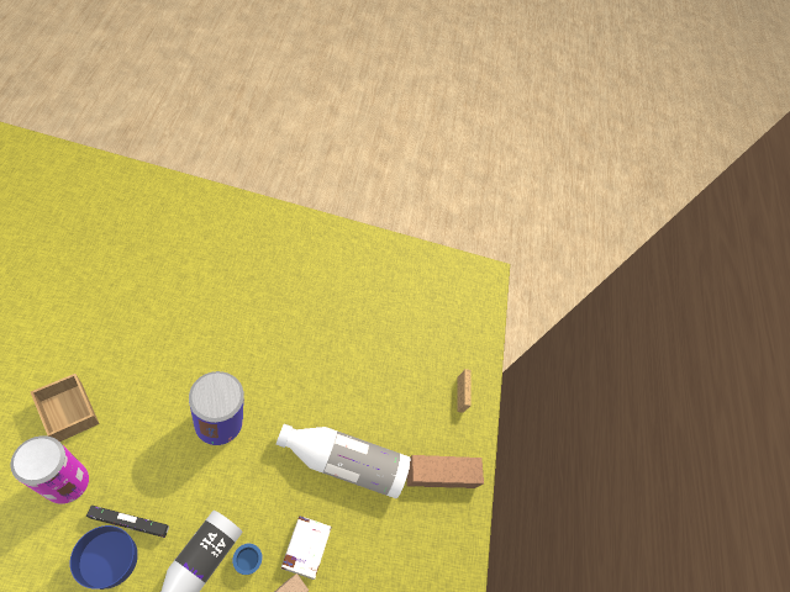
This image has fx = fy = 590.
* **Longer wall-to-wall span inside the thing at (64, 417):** 60 mm
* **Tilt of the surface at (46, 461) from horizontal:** 0°
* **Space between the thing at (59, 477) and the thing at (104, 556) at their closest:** 53 mm
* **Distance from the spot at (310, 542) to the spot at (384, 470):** 132 mm
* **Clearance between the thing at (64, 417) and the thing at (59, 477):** 28 mm
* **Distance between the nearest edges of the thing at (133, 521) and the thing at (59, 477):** 23 mm
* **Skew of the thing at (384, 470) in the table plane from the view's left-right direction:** 16°
